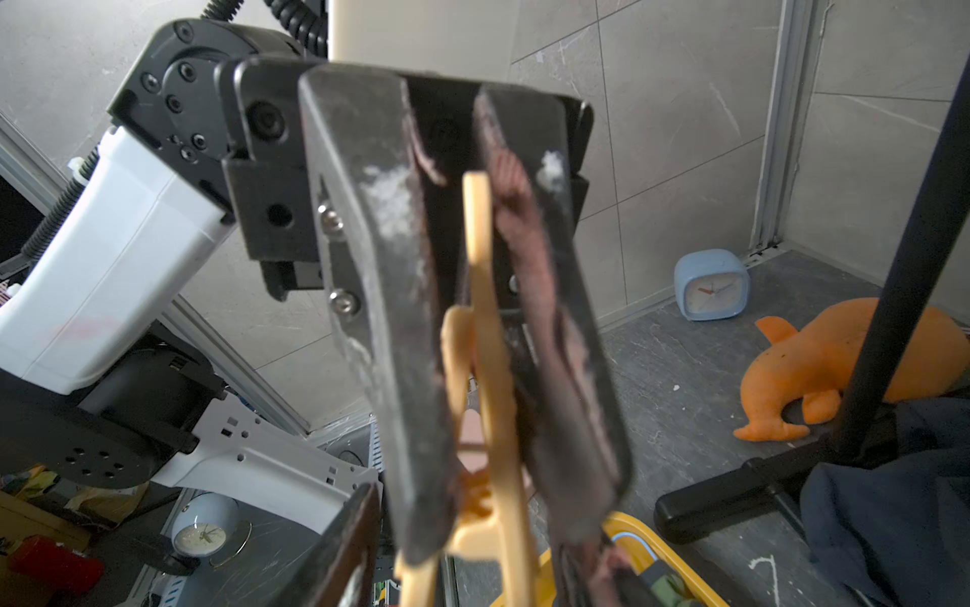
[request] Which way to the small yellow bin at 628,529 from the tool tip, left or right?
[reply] right
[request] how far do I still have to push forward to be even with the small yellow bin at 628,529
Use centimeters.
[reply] 15
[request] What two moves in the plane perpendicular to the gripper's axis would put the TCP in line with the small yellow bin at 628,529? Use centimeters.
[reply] 16 to the right, then 25 down
